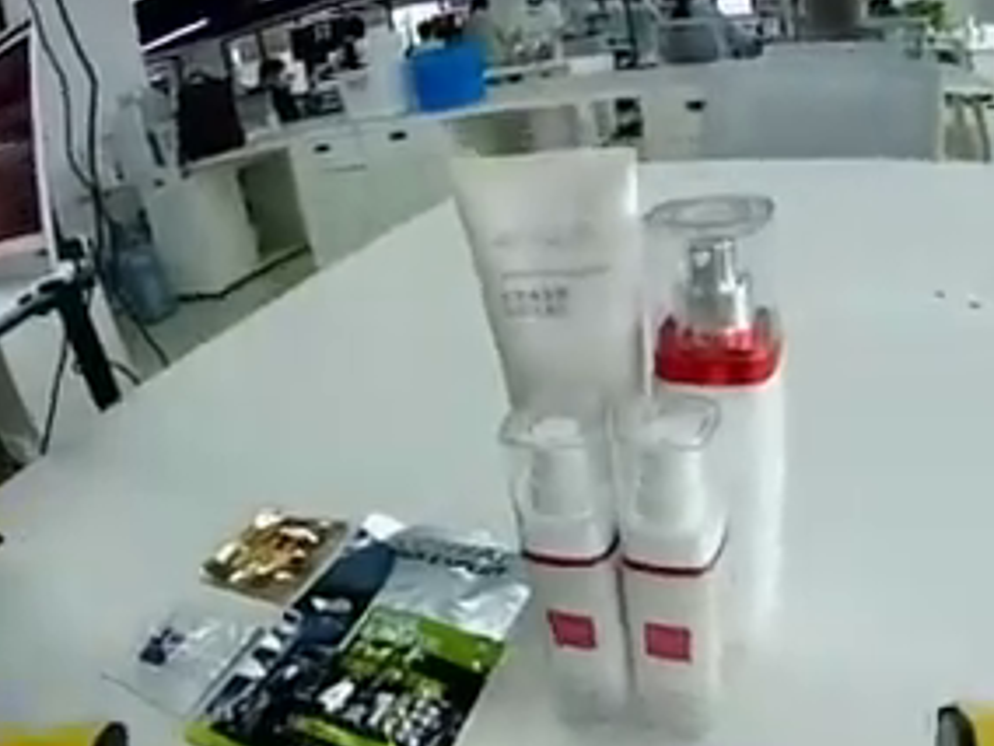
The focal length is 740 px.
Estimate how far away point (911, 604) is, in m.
0.264
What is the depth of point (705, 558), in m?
0.197
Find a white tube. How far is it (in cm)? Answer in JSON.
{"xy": [547, 215], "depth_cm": 22.1}
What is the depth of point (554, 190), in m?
0.217
